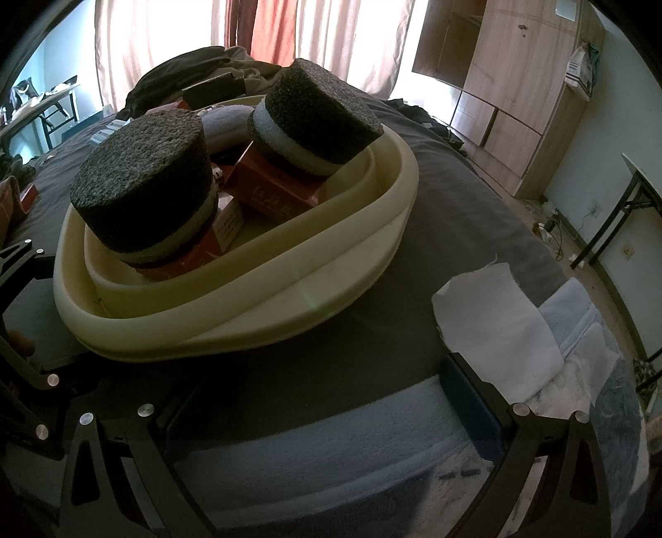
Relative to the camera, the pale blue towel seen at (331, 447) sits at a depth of 89 mm.
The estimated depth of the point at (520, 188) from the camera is 1237 mm.
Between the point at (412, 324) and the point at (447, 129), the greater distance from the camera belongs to the point at (447, 129).
